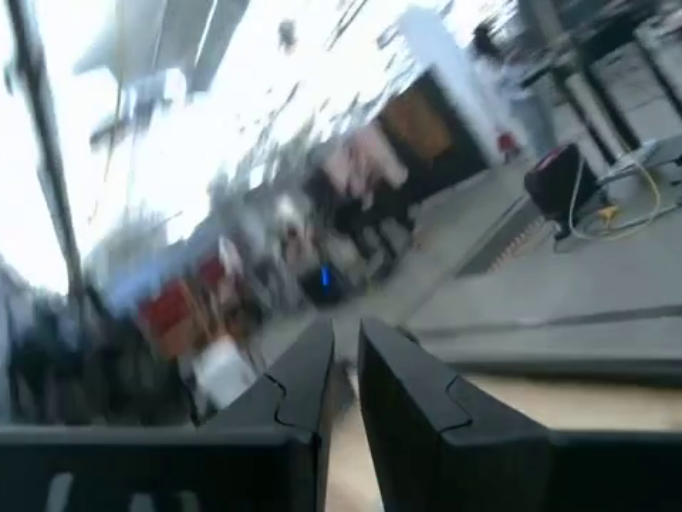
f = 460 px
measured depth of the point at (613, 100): 292 cm
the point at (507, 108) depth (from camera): 364 cm
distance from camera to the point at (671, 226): 234 cm
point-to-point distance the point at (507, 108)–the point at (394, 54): 97 cm
